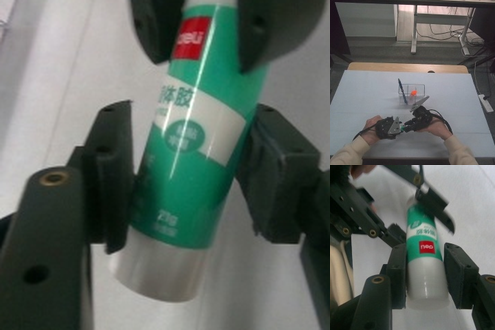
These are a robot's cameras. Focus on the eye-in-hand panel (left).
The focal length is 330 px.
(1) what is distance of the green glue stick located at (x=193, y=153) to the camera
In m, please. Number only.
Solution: 0.072
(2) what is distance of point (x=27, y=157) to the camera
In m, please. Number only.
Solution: 0.172
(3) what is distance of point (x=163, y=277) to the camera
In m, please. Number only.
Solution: 0.075
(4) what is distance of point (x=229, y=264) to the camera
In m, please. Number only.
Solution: 0.127
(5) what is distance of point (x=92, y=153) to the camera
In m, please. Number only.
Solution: 0.071
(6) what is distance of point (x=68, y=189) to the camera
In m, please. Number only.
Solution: 0.063
